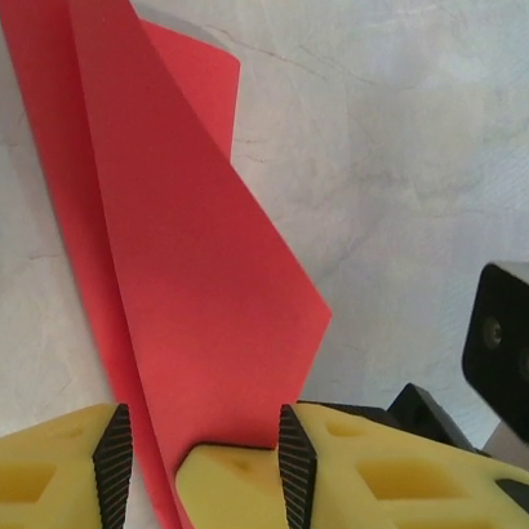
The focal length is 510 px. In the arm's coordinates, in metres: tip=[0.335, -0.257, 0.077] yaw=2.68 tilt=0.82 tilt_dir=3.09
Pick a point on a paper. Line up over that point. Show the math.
Paper: pixel (209, 319)
Going straight down, the gripper lands at: (50, 347)
Gap right in the image ≈ 0.031 m
Gap up in the image ≈ 0.007 m
Image right, in the arm's axes = (cos(yaw), sin(yaw)) = (cos(2.68), sin(2.68)) = (-0.895, 0.445)
Image up, in the arm's axes = (-sin(yaw), cos(yaw)) = (-0.445, -0.895)
Move = gap right × image right + gap up × image up = 0.031 × (-0.895, 0.445) + 0.007 × (-0.445, -0.895) = (-0.031, 0.008) m
Target = tip + move = (0.335, -0.257) + (-0.031, 0.008) = (0.304, -0.249) m
Length of the move = √((-0.031)² + 0.008²) = 0.032 m
Lined up already (within 0.02 m)? 0.032 ≥ 0.02, so no
